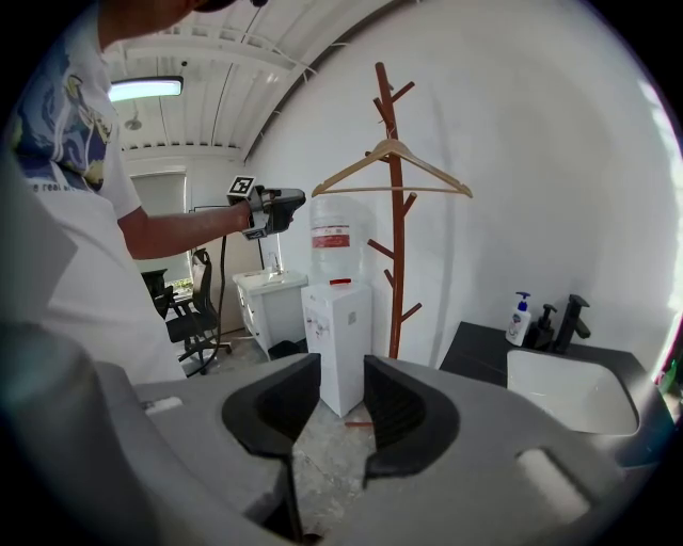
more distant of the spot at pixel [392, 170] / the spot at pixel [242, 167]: The spot at pixel [242, 167].
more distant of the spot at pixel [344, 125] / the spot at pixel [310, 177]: The spot at pixel [310, 177].
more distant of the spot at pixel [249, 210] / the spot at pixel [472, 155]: The spot at pixel [472, 155].
